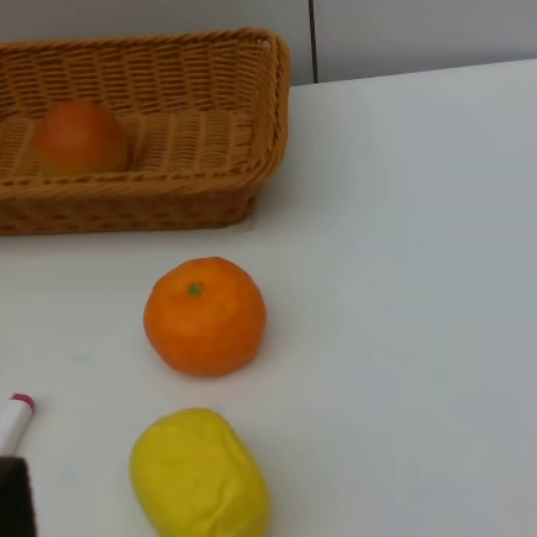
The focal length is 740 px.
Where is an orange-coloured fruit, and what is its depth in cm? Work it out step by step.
Pixel: (206, 308)
Edges: (153, 345), (260, 291)
Apparent span = sqrt((260 - 153)^2 + (345 - 291)^2) = 120 px
Real span ≈ 7.0 cm
Depth = focal length * real span / apparent span = 740 * 7.0 / 120 = 43.2 cm
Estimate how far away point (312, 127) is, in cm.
62.3
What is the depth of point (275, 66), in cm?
58.1
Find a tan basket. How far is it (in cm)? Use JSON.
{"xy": [198, 99], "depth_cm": 64.0}
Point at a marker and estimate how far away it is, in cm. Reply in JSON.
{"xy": [19, 410], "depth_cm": 43.5}
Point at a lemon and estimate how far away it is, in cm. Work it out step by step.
Pixel: (200, 488)
Edges: (153, 526), (250, 458)
Apparent span = sqrt((250 - 153)^2 + (526 - 458)^2) = 118 px
Real span ≈ 5.5 cm
Depth = focal length * real span / apparent span = 740 * 5.5 / 118 = 34.5 cm
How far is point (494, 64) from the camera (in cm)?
66.5
